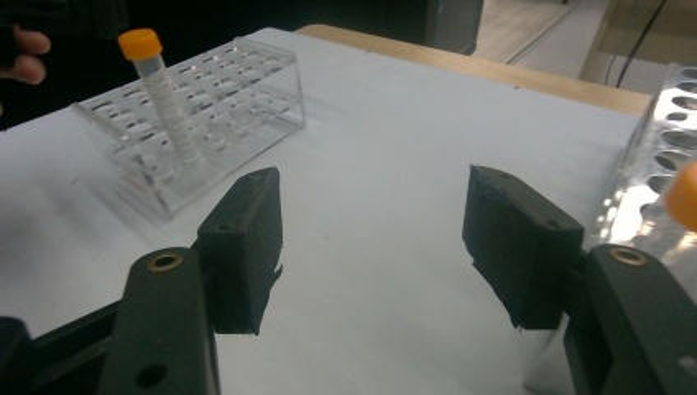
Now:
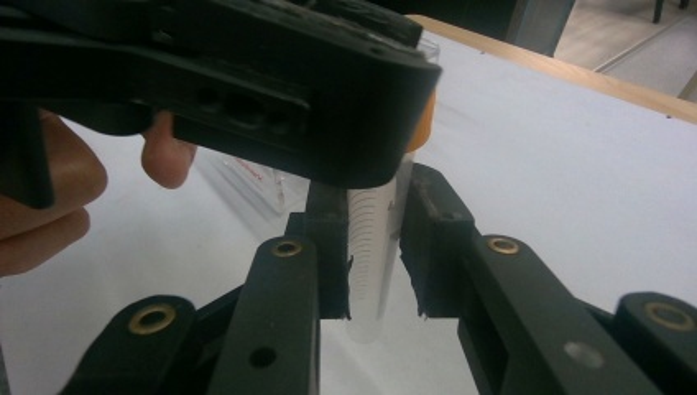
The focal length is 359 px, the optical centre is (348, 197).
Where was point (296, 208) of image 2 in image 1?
[187, 214]
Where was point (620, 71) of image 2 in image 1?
[539, 51]
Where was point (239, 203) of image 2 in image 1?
[132, 217]
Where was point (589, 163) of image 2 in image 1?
[445, 135]
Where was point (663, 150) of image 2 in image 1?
[507, 116]
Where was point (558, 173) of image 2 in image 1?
[418, 148]
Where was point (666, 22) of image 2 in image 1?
[573, 2]
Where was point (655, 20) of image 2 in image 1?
[563, 1]
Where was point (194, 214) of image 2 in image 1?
[90, 233]
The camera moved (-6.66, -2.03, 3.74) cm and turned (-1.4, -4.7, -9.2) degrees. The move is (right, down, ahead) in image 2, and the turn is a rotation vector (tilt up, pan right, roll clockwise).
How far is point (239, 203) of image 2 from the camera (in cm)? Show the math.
In image 1: (132, 217)
Lens distortion: small
With the camera's turn undone = (132, 217) rotated by (1.4, 4.7, 9.2) degrees = (170, 177)
Shift in x = 170 - 239 = -69 px
Pixels from centre = 170 - 348 = -178 px
Depth = (focal length · move right - pixels from centre · move ahead) / shift = (359 · (-6.66) - (-178) · 3.74) / (-69) = (-2390.94 - (-665.72)) / (-69) = -1725.22 / (-69) = 25.0 cm
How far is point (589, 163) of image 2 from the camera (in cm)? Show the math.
In image 1: (445, 135)
Lens distortion: small
With the camera's turn undone = (445, 135) rotated by (1.4, 4.7, 9.2) degrees = (488, 143)
Shift in x = 488 - 589 = -101 px
Pixels from centre = 488 - 348 = 140 px
Depth = (focal length · move right - pixels from centre · move ahead) / shift = (359 · (-6.66) - 140 · 3.74) / (-101) = (-2390.94 - 523.6) / (-101) = -2914.54 / (-101) = 28.9 cm
